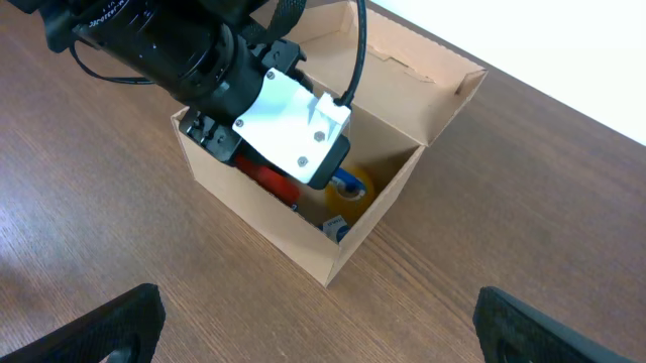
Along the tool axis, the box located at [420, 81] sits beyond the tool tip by 331 mm.
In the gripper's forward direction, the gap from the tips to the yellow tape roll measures 242 mm.
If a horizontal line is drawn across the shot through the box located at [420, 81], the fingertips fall below it.
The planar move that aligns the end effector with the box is 117 mm to the right and 17 mm up.
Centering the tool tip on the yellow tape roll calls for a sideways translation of 30 mm to the right.
